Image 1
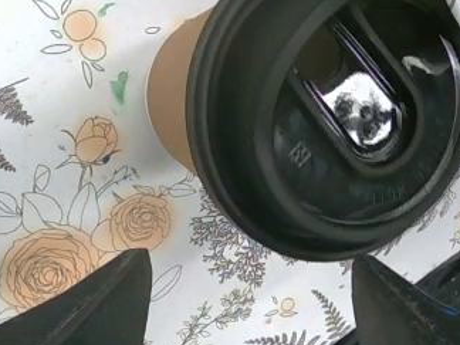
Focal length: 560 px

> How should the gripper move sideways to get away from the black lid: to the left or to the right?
Left.
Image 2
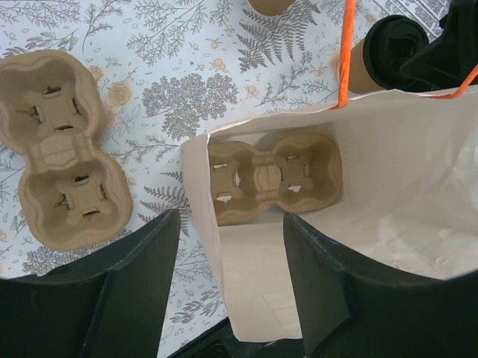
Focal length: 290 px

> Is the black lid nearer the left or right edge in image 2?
Right.
